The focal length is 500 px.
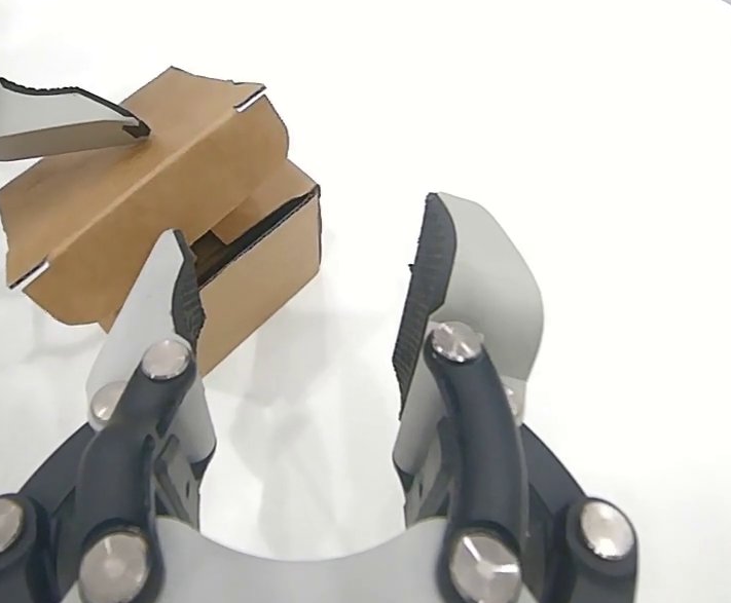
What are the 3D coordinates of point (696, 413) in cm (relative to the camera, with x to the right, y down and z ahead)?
(14.4, 5.0, 24.3)

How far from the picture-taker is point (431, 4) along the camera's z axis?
294 millimetres

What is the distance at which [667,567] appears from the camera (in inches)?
8.94

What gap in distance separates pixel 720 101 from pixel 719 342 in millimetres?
143

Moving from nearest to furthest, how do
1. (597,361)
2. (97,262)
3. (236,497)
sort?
(97,262) → (236,497) → (597,361)

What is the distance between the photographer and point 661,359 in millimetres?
248

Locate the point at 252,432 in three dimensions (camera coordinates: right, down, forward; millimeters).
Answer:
(-52, 59, 227)

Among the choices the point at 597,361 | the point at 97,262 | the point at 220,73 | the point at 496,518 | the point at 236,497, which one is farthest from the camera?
the point at 220,73

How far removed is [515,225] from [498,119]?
64 millimetres

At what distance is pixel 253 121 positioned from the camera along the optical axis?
15.2 cm

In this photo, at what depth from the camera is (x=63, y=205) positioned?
0.15 metres

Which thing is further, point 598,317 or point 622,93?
point 622,93

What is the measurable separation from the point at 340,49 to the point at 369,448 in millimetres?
216

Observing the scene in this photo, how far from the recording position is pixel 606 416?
0.786 feet

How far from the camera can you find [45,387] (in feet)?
0.74

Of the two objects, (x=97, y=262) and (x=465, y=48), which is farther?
(x=465, y=48)

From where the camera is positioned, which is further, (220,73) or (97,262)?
(220,73)

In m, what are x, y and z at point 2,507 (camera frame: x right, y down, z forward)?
(-0.052, 0.030, 0.072)

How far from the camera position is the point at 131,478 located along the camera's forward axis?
6.9 centimetres

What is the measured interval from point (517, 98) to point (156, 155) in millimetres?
213

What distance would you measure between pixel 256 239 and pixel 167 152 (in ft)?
0.17

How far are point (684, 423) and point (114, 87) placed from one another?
0.34 metres

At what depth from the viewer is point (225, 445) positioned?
0.23m
